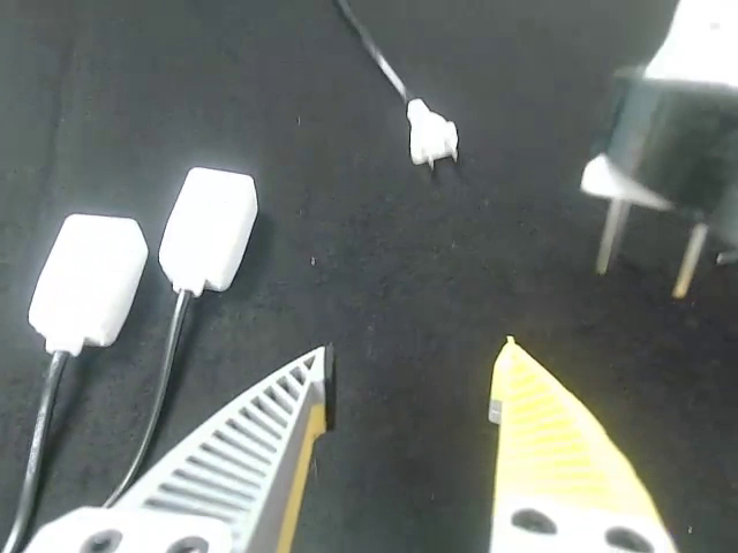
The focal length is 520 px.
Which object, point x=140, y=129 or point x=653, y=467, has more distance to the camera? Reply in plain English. Depth comparison of point x=140, y=129 and point x=653, y=467: the farther is point x=140, y=129.
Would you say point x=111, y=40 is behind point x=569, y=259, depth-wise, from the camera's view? Yes
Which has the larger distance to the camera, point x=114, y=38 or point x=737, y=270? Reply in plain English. Seen from the camera, of point x=114, y=38 and point x=737, y=270 the further one is point x=114, y=38.
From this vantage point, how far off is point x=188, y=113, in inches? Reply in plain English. Seen from the camera, point x=188, y=113 lies at a depth of 11.0 inches.
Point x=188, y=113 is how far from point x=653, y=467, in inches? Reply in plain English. From point x=653, y=467 to point x=188, y=113 it is 10.6 inches.
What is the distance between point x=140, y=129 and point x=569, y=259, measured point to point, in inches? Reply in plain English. The distance of point x=140, y=129 from point x=569, y=259 is about 8.8 inches.
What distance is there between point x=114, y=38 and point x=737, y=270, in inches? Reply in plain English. As the crow flies, point x=114, y=38 to point x=737, y=270 is 14.0 inches.
